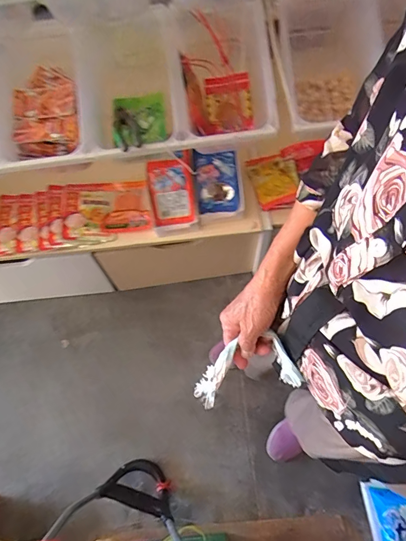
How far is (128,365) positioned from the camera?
1.201 metres

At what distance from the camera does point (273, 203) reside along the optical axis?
1.021 meters

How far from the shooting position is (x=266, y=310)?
0.449 metres

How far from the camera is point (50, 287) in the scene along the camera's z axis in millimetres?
1223

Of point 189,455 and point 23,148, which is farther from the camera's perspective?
point 189,455

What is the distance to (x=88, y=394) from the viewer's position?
46.32 inches

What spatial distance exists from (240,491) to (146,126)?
100.9cm

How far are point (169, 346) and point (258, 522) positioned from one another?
0.551 m

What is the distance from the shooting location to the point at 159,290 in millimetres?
1299

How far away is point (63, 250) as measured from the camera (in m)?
1.031

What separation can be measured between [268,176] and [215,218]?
20.4cm

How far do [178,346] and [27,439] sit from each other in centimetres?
52.5

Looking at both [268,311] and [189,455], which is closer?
[268,311]

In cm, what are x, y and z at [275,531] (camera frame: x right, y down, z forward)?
(19.6, 70.2, 99.9)

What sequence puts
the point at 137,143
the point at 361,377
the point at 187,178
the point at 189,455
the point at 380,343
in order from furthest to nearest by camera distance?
the point at 189,455 > the point at 187,178 > the point at 137,143 > the point at 361,377 > the point at 380,343

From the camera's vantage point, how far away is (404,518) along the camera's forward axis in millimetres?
918

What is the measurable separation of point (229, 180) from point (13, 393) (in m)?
0.947

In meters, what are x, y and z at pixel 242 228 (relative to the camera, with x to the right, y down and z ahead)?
(0.107, -0.114, 1.013)

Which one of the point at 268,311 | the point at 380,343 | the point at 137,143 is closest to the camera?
the point at 380,343

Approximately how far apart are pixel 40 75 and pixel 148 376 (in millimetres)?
889

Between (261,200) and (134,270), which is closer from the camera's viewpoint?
(261,200)

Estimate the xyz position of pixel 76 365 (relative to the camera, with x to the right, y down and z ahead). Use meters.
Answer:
(-0.416, 0.313, 1.223)

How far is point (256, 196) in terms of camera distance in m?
1.038
